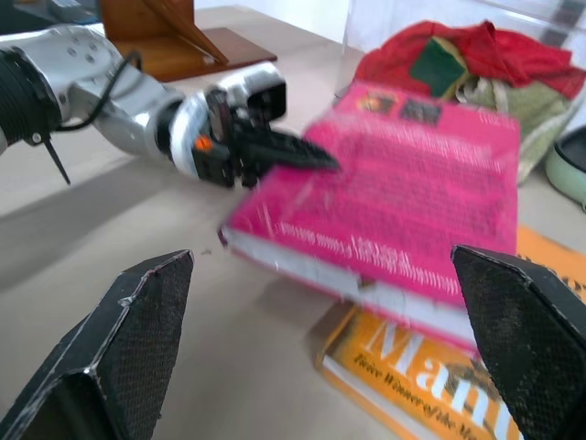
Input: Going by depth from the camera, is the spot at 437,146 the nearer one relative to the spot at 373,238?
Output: nope
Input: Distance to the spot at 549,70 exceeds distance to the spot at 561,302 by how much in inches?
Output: 12.7in
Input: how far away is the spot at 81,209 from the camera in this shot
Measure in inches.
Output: 12.1in
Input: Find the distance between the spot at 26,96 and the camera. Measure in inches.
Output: 9.3in
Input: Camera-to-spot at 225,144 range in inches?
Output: 10.2in
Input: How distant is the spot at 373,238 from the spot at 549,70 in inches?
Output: 13.6in
